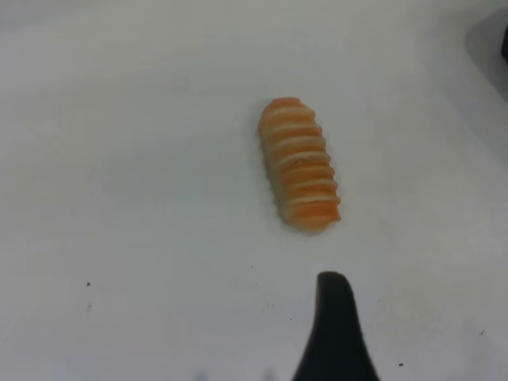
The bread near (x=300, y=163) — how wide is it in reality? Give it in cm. 6.8 centimeters
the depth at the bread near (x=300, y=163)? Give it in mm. 470 millimeters
